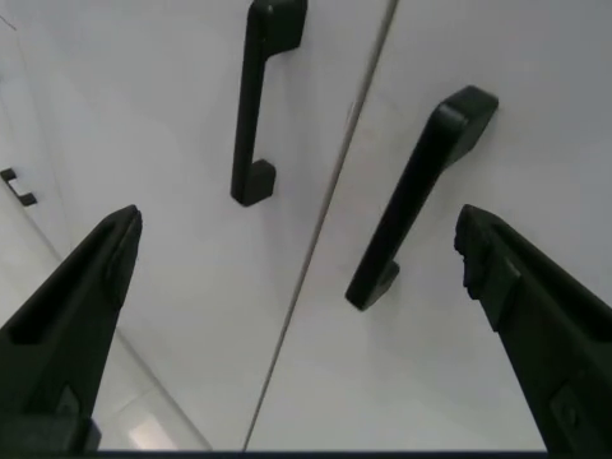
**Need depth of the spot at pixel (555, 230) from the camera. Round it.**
5 inches

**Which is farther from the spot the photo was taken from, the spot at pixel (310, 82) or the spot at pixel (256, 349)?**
the spot at pixel (256, 349)

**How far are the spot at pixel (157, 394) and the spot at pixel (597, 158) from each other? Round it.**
28 inches

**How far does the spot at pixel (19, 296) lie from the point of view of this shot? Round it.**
30 inches

